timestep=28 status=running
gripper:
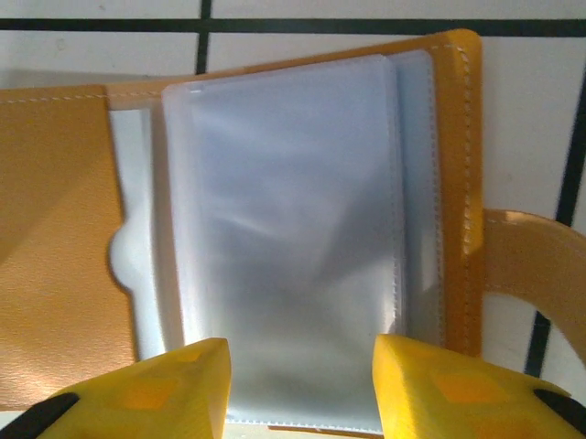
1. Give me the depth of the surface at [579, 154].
8 cm.
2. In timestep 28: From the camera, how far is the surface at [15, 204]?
12 cm, roughly.
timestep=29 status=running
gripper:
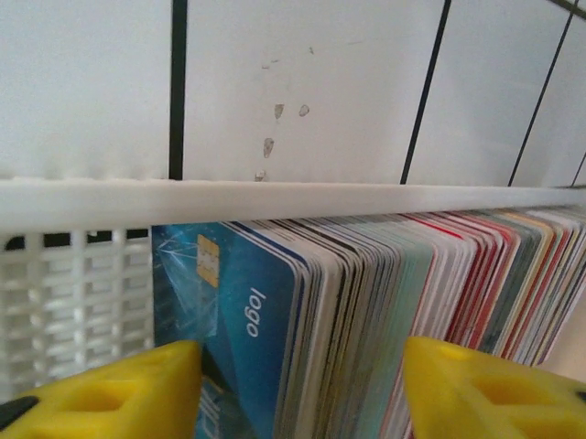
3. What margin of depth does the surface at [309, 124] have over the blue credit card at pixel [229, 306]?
Estimated 4 cm.
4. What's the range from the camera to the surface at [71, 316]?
The surface at [71, 316] sits about 10 cm away.
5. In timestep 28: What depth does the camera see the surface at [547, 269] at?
8 cm.
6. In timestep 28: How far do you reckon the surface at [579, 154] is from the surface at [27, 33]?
Roughly 17 cm.
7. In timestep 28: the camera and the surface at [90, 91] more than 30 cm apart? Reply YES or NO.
NO
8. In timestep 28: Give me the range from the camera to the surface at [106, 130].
Its depth is about 11 cm.
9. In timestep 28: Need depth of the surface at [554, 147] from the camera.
That's 8 cm.
